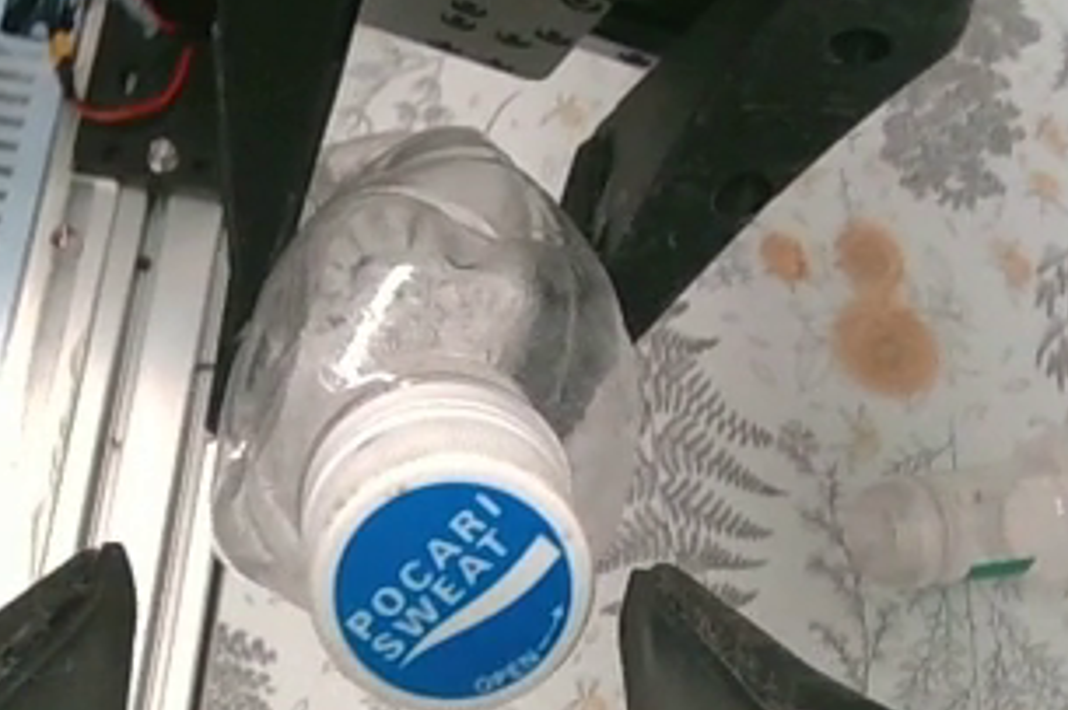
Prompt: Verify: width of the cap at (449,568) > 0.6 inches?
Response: yes

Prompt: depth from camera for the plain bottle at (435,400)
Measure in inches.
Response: 6.1

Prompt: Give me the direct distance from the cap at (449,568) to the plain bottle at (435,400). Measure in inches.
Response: 1.0

